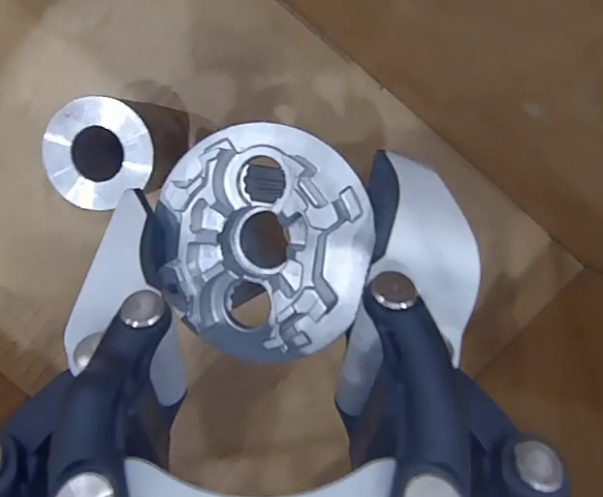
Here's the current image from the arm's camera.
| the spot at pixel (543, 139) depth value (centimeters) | 11 |
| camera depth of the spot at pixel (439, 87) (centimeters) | 13 |
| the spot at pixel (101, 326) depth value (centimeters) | 9 |
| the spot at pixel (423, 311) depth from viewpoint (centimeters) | 8 |
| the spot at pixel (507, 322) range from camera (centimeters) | 22 |
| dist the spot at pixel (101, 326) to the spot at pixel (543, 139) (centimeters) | 11 |
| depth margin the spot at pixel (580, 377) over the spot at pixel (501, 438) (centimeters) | 10 |
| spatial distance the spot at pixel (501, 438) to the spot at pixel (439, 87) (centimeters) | 9 |
